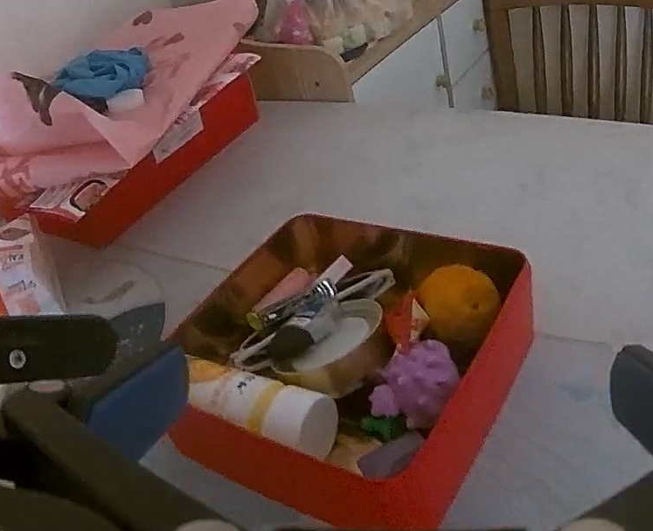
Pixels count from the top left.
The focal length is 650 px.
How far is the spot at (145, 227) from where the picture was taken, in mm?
654
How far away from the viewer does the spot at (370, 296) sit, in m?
0.455
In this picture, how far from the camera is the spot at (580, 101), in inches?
46.8
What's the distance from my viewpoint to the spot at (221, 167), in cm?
72.3
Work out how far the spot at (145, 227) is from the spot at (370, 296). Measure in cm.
30.0
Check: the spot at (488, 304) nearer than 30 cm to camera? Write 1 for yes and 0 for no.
0
